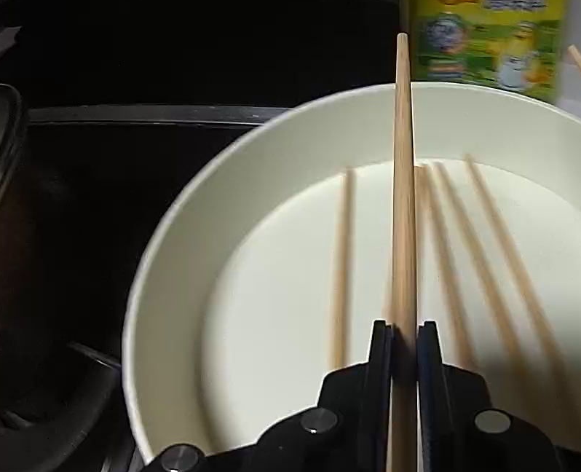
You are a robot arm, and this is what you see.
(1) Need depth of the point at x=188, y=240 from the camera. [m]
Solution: 0.243 metres
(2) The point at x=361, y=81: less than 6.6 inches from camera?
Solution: No
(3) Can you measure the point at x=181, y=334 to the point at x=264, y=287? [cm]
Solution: 5.7 centimetres
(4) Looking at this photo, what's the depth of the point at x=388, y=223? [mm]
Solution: 269 millimetres
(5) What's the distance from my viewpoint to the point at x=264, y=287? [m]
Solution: 0.262 metres
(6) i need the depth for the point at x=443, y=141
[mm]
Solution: 279 millimetres
